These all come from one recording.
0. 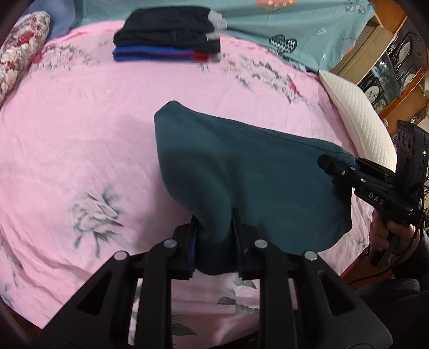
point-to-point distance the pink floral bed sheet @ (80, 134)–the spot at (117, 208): 136mm
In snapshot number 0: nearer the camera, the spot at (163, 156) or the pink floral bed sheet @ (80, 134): the spot at (163, 156)
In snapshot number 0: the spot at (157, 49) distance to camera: 261mm
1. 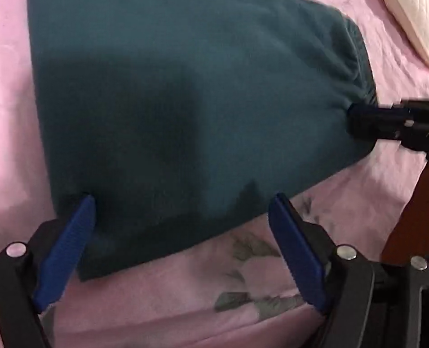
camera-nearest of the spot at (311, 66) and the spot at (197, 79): the spot at (197, 79)
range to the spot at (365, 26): 337mm
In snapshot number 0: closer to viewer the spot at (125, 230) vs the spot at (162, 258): the spot at (162, 258)
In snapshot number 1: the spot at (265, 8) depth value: 162mm
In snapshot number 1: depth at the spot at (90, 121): 114mm
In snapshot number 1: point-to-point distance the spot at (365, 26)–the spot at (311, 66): 272mm
